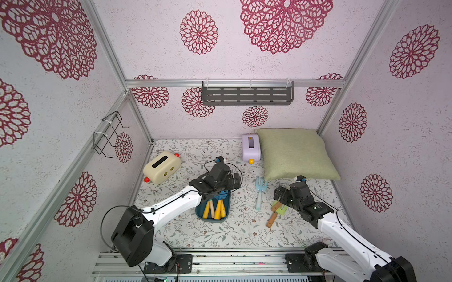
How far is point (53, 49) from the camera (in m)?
0.568
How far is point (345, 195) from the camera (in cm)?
99.3
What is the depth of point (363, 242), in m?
0.470
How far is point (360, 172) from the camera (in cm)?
89.2
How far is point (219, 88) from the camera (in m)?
0.951
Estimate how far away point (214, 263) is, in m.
0.765
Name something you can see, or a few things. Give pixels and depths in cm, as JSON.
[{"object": "lavender box with yellow knob", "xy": [251, 148], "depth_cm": 106.6}, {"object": "cream box with red knobs", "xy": [161, 168], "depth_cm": 96.7}, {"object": "green fabric pillow", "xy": [301, 152], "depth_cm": 99.0}]
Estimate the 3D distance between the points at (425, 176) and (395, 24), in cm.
60.0
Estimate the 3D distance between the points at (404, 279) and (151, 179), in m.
1.005
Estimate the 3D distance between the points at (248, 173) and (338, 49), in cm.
77.4
